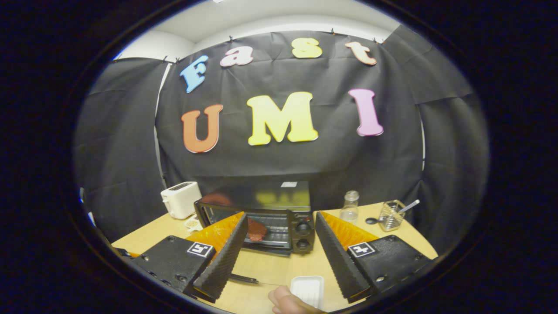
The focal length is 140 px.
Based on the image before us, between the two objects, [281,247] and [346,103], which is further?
[346,103]

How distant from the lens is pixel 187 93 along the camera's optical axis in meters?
0.655

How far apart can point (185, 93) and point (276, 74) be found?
596 mm

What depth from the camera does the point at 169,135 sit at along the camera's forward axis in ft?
2.191

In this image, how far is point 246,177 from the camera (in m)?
0.727

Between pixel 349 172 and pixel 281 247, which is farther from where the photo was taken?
pixel 349 172

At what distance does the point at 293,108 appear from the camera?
2.273 feet

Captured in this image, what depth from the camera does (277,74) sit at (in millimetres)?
689

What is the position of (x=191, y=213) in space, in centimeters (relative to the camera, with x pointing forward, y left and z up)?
(58.3, 46.6, -32.3)

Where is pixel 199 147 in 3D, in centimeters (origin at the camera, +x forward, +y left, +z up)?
(71.9, 46.8, 8.5)

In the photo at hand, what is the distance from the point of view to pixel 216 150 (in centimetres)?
71.9

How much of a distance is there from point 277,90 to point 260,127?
0.855ft

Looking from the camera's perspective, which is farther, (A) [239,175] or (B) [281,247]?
(A) [239,175]

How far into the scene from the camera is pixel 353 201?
0.360 meters

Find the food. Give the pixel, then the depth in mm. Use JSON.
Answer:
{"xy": [256, 231], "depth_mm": 399}

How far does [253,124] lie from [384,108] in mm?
786

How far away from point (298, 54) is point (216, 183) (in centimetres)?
105.6

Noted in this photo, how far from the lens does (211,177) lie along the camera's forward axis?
727mm
